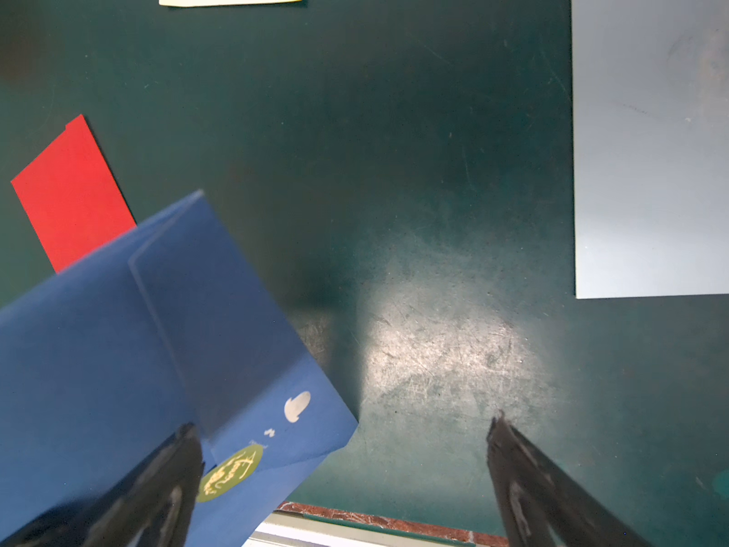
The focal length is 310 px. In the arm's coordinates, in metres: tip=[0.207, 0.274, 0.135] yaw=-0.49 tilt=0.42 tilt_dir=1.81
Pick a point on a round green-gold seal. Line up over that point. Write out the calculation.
Round green-gold seal: at (231, 473)
Spot straight below the gripper: (391, 318)
Error right in the picture ≈ -0.053 m
Error up in the picture ≈ -0.036 m
Picture right, in the arm's axes = (cos(yaw), sin(yaw)) = (cos(-0.49), sin(-0.49)) = (0.882, -0.471)
Picture up, in the arm's axes = (-sin(yaw), cos(yaw)) = (0.471, 0.882)
Move = error right × picture right + error up × picture up = -0.053 × (0.882, -0.471) + (-0.036) × (0.471, 0.882) = (-0.064, -0.007) m
Goal = tip + move = (0.207, 0.274) + (-0.064, -0.007) = (0.143, 0.267) m
Distance to move = √((-0.064)² + (-0.007)²) = 0.064 m
Lined up already (within 0.02 m)? 0.064 ≥ 0.02, so no
